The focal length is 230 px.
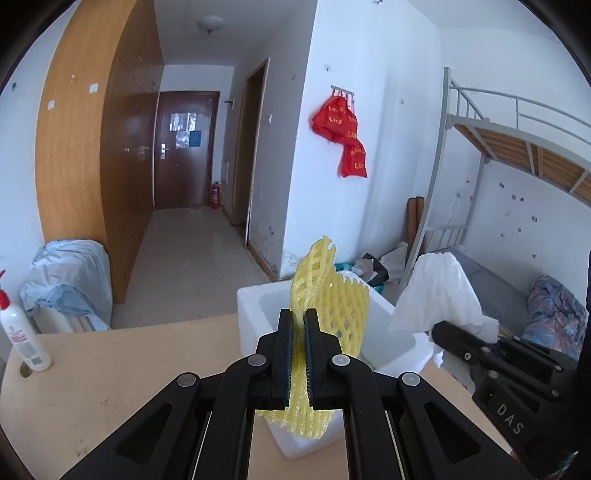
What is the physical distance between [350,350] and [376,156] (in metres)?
1.85

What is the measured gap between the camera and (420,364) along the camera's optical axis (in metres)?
0.18

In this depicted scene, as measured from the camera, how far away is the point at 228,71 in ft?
8.79

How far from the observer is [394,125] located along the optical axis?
1.57 meters

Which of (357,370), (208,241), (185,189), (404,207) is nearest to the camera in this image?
(357,370)

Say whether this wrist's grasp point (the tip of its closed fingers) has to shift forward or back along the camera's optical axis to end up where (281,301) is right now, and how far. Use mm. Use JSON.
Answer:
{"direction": "forward", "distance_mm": 143}

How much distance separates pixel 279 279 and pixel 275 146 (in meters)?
1.03

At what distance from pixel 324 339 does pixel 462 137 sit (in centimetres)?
247.1

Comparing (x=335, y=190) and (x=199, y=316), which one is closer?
(x=199, y=316)

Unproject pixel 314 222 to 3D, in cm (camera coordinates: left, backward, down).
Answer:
(-12.6, -165.1, -25.4)

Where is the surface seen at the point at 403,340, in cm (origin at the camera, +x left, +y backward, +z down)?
(-12.2, -22.7, 9.5)

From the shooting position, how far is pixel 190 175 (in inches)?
128.57

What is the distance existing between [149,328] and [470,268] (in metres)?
1.93

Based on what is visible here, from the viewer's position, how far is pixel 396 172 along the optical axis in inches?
71.70

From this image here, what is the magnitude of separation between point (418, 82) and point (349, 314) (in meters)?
2.43

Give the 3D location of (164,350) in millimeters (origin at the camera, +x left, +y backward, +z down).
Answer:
(229, -321, 161)

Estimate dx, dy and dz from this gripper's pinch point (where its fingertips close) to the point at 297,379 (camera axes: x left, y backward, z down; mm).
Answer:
(-1, 30, 25)

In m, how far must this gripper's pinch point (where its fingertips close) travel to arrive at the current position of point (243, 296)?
0.13

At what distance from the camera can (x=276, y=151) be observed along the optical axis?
61.48 inches

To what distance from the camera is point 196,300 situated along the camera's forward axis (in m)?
1.51

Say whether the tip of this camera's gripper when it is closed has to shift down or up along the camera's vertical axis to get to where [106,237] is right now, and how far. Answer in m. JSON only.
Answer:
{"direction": "up", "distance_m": 0.158}

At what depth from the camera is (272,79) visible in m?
1.50

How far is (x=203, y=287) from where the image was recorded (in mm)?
1663

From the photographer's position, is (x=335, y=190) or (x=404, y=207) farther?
(x=404, y=207)

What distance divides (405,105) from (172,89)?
3300mm

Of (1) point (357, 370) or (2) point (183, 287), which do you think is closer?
(1) point (357, 370)

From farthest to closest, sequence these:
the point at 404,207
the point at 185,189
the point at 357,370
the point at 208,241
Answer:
the point at 185,189 > the point at 208,241 > the point at 404,207 > the point at 357,370
